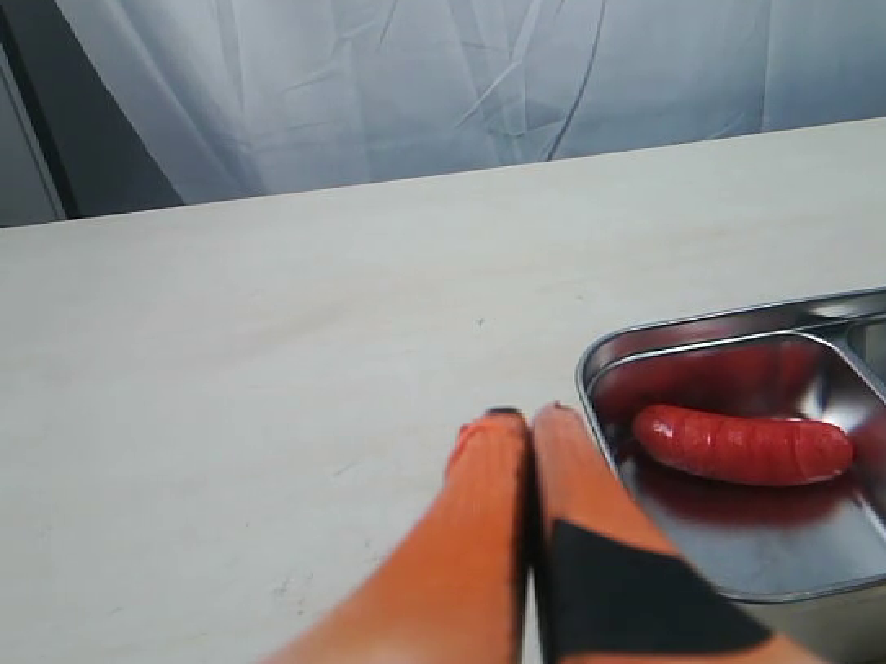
**Question:** With the picture turned half a revolution, where would the ridged dark-red sausage near (744, 446) lie relative to the gripper, left or right?
**Answer:** Left.

**Question:** If someone wants to set a spoon beside the ridged dark-red sausage near (744, 446) on the same side as the gripper, which side, right or left, in the camera's view should they use?
**Answer:** Left.

